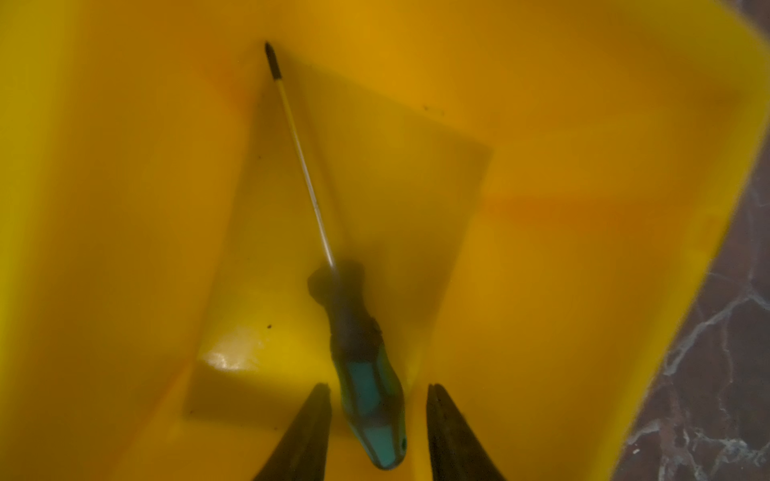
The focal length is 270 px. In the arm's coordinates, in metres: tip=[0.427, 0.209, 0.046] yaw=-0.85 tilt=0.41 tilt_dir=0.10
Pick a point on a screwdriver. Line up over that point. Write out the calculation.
Screwdriver: at (370, 386)
Spot straight below the gripper: (373, 376)
Offset right in the image ≈ -0.002 m
Offset up in the image ≈ -0.004 m
Image right, in the arm's axes = (cos(yaw), sin(yaw)) = (cos(-0.85), sin(-0.85)) = (0.660, -0.751)
Image up, in the arm's axes = (-sin(yaw), cos(yaw)) = (0.751, 0.660)
Move = offset right × image right + offset up × image up = -0.002 × (0.660, -0.751) + (-0.004) × (0.751, 0.660) = (-0.004, -0.001) m
New position = tip + move = (0.427, 0.209) + (-0.004, -0.001) = (0.423, 0.208) m
Length of the move = √((-0.004)² + (-0.001)²) = 0.004 m
Lined up already (within 0.02 m)? 0.004 < 0.02, so yes
